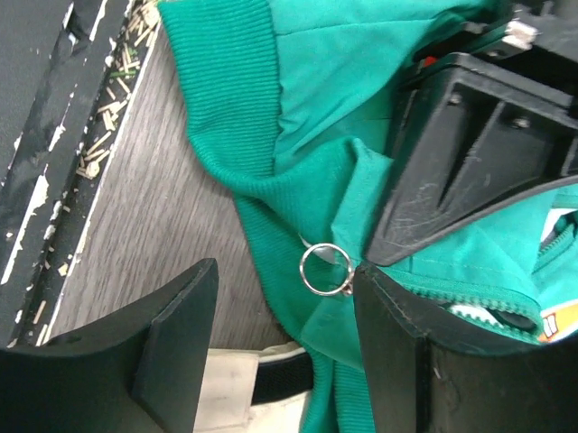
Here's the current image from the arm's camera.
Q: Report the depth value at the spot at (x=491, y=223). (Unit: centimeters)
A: 18.3 cm.
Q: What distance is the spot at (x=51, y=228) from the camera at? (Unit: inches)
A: 5.8 in.
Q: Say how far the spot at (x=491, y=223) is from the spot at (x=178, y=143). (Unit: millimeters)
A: 148 mm.
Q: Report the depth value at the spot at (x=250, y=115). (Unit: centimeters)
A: 16.2 cm.
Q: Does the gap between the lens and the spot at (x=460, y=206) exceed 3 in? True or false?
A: True.
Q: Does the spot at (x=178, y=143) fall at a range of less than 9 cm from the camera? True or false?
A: False.
